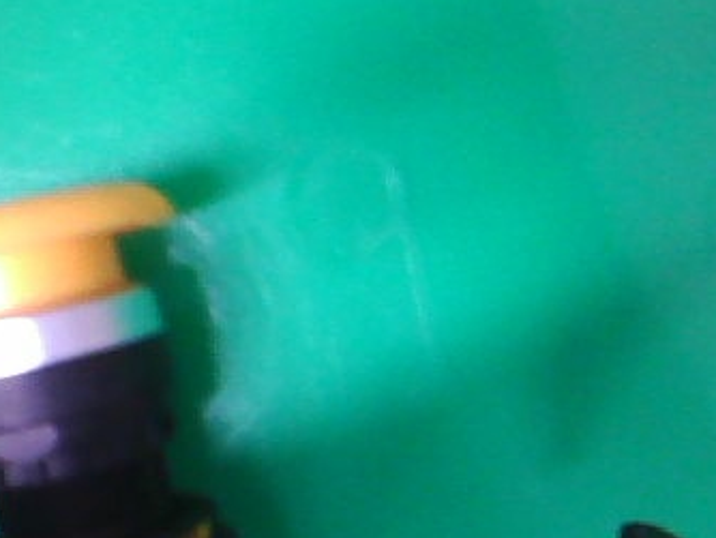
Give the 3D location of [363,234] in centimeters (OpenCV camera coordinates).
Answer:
(0.1, -0.5, 15.2)

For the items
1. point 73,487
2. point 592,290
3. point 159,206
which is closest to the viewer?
point 73,487

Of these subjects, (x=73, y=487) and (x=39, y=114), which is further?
(x=39, y=114)

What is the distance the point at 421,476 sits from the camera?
0.499 ft

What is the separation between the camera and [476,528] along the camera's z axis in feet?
0.501

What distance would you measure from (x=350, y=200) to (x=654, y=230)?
0.141ft

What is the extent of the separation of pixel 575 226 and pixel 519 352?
0.064 feet

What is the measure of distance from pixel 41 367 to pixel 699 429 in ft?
0.308

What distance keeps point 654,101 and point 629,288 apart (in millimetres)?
26

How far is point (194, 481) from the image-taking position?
5.90 inches

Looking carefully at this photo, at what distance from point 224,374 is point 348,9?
0.054 metres

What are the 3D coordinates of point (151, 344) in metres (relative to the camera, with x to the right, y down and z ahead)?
(-0.024, 0.009, 0.121)

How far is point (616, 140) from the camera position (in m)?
0.154

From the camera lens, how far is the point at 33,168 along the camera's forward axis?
0.488 ft

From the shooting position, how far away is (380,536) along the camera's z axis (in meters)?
0.152

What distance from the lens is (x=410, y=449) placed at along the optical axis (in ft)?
0.499

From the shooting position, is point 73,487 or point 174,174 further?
point 174,174

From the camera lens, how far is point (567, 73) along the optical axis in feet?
0.504

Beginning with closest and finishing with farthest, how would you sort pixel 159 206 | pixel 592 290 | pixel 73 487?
pixel 73 487 < pixel 159 206 < pixel 592 290

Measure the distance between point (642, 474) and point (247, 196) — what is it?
0.069 metres

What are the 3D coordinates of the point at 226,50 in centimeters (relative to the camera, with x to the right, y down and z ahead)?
(-1.9, -3.1, 15.0)

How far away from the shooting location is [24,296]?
11.4cm
